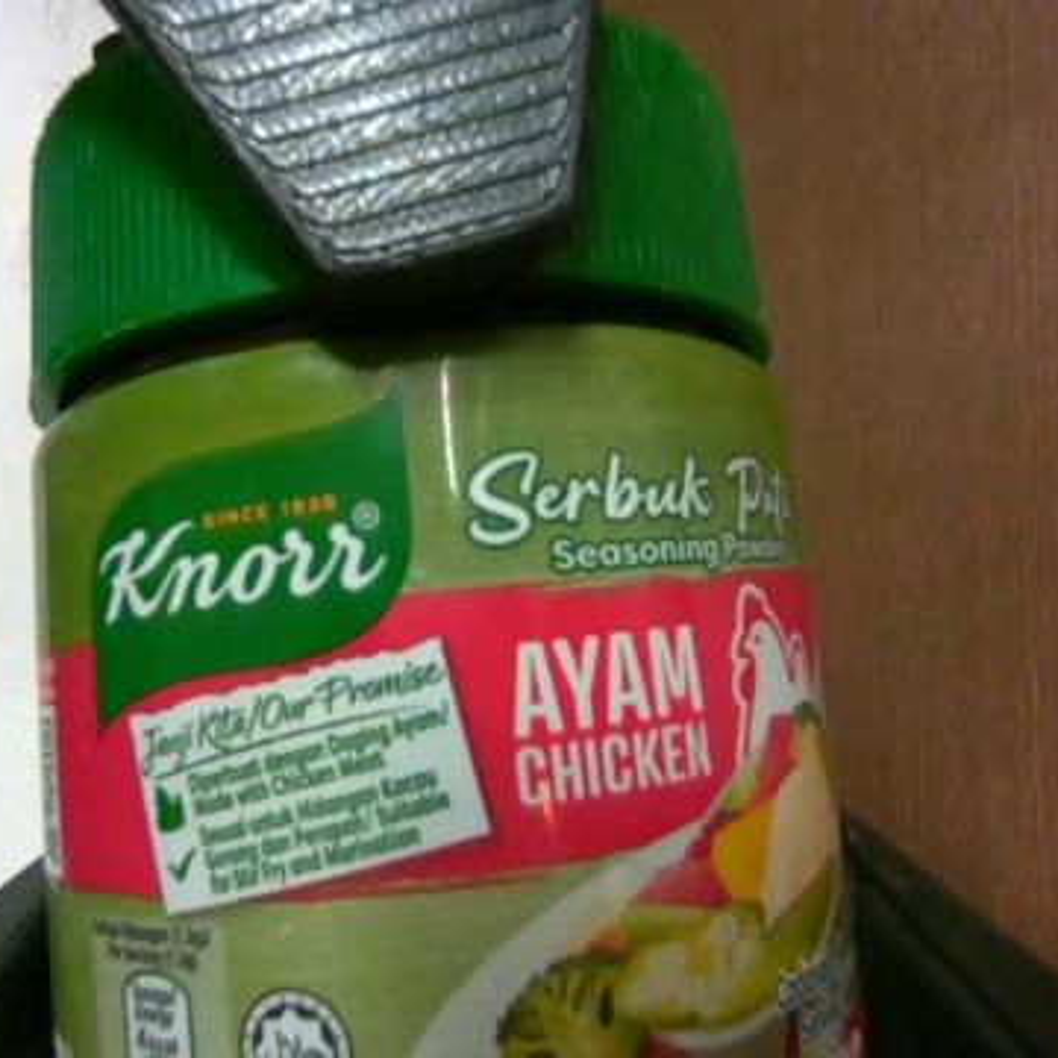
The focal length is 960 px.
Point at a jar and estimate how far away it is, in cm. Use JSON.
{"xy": [445, 818], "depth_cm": 6.1}
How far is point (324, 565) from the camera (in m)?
0.062
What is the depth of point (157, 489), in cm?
6.6
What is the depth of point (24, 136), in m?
0.454
